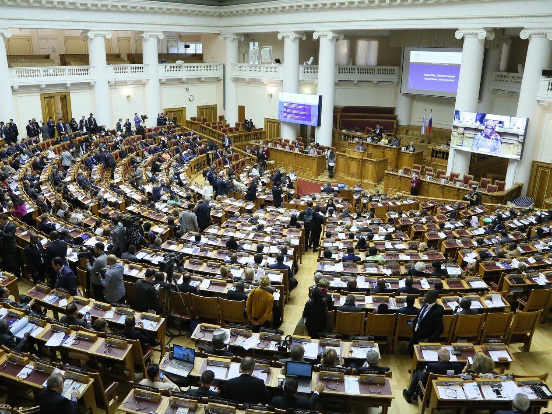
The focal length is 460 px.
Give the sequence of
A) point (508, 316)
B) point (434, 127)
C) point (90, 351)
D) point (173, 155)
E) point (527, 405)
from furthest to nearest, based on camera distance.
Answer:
1. point (434, 127)
2. point (173, 155)
3. point (508, 316)
4. point (90, 351)
5. point (527, 405)

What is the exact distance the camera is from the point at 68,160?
1818 centimetres

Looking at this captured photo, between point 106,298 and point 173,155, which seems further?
point 173,155

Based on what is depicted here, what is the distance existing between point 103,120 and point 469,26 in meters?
18.8

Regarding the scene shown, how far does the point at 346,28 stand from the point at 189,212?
52.8 feet

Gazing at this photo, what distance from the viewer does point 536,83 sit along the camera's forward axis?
1816 centimetres

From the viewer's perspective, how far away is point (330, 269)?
9842mm

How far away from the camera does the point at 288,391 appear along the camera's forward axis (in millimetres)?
5479

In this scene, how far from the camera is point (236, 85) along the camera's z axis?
102ft

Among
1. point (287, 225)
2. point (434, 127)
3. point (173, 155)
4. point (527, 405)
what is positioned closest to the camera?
point (527, 405)

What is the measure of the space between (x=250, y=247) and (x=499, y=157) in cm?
1646

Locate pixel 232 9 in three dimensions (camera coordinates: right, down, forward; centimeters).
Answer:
(-267, -1213, 2851)

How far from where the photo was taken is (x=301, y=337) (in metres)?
7.10

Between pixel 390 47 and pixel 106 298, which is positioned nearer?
pixel 106 298

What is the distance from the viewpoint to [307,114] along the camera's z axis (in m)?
25.9

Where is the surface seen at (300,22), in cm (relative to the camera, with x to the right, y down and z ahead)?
(131, -1002, 2536)

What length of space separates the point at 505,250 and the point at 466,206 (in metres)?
5.46

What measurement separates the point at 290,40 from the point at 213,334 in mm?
22229

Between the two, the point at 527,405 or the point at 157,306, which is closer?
the point at 527,405

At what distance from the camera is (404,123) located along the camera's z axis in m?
28.3

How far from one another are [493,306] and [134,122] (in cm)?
2386

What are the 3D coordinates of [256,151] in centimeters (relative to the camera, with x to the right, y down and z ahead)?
(-109, -308, 2559)

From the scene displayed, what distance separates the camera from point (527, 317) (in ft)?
25.9
